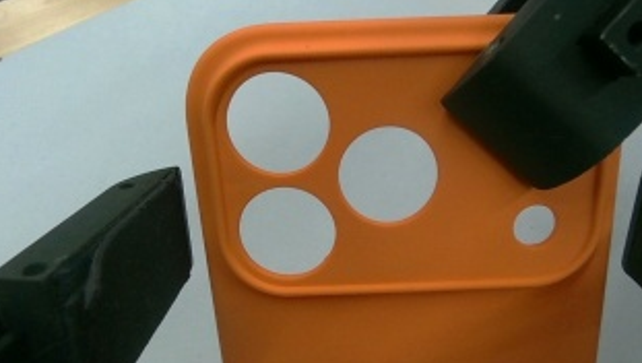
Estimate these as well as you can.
How far apart, point to point, are the case near (407, 343) and the spot at pixel (620, 221) in cm? Just the number. Answer: 20
How far apart, point to point, are the spot at pixel (482, 60) and the spot at pixel (632, 341) in cm? Just the number. Answer: 19
How far apart, point to point, are the spot at pixel (257, 217) and the spot at pixel (238, 159) in cm? Just the number. Answer: 15
How far apart, point to point, are the spot at pixel (67, 293) and the spot at pixel (488, 182) in cm? Just the number. Answer: 6
Find the distance between the case near (407, 343) and the camera. Give it in cm. Just the number. Answer: 7
Estimate depth: the spot at pixel (632, 341). Give it in cm. Just the number. Answer: 18
Out of the spot at pixel (257, 217) and the spot at pixel (482, 60), which one is the farther away? Answer: spot at pixel (257, 217)
the spot at pixel (620, 221) or the spot at pixel (488, 182) nearer to camera Answer: spot at pixel (488, 182)
